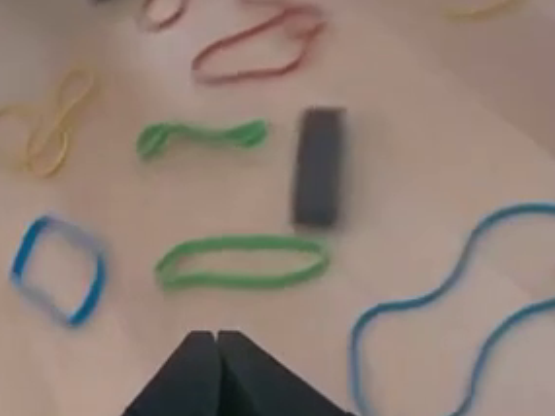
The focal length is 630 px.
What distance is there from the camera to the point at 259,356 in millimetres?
93

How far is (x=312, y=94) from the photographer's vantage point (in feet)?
1.083

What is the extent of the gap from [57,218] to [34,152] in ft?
0.182

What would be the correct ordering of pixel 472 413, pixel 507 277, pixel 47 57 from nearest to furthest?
pixel 472 413 → pixel 507 277 → pixel 47 57

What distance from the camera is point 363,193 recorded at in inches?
11.56

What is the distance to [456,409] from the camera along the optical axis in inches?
9.35

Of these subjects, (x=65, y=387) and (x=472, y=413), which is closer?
(x=472, y=413)

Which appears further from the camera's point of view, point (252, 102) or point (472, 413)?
point (252, 102)

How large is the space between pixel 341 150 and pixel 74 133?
15.7cm

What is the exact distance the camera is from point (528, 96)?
29.9 centimetres

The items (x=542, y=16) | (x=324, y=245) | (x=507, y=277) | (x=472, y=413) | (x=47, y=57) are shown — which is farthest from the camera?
(x=47, y=57)

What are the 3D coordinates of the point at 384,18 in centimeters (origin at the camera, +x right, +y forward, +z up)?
(5.1, 34.3, 9.5)

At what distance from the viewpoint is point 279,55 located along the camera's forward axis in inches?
13.77

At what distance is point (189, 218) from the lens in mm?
310

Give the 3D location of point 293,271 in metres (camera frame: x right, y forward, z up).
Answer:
(0.006, 0.281, -0.028)

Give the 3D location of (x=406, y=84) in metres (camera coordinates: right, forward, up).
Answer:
(0.058, 0.318, 0.057)

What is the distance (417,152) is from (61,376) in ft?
0.627

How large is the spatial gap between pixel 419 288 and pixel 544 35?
132mm

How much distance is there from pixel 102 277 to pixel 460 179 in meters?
0.168

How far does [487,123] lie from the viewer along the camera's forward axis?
297 mm

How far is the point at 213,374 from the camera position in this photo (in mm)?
85

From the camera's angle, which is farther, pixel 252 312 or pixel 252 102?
pixel 252 102

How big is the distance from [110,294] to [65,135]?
0.116 m
